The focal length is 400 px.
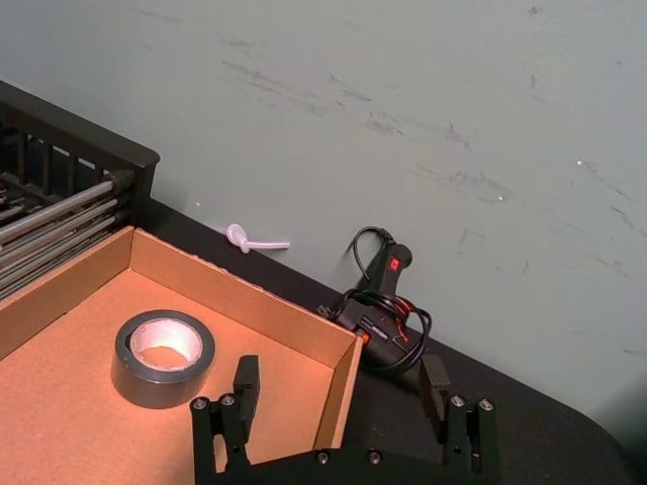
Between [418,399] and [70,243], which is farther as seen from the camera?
[418,399]

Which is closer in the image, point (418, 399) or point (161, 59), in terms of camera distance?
point (418, 399)

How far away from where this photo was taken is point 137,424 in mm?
227

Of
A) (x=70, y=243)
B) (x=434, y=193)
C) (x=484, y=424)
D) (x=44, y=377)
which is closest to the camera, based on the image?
(x=484, y=424)

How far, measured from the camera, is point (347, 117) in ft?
1.118

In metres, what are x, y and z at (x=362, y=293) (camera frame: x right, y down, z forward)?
(0.030, 0.038, 0.335)

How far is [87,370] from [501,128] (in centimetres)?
33.8

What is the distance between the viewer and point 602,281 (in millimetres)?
341

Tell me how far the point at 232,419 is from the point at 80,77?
0.405m

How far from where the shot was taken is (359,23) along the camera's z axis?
0.308m

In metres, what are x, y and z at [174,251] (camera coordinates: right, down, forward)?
(-0.117, 0.002, 0.308)

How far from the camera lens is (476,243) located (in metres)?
0.356

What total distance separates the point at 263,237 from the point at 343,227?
88 mm

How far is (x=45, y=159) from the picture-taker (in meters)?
0.310

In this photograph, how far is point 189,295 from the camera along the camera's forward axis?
0.322 meters

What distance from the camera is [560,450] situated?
33.6cm

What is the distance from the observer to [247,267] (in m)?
0.388

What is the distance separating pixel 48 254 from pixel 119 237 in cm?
5.3

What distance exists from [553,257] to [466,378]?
0.134 metres

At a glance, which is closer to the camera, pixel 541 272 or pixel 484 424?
pixel 484 424

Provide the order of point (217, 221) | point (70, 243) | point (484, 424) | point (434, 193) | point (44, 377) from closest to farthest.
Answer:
point (484, 424)
point (44, 377)
point (70, 243)
point (434, 193)
point (217, 221)

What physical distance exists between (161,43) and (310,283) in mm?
263

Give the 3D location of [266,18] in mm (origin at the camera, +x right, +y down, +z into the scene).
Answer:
(-49, -190, 326)
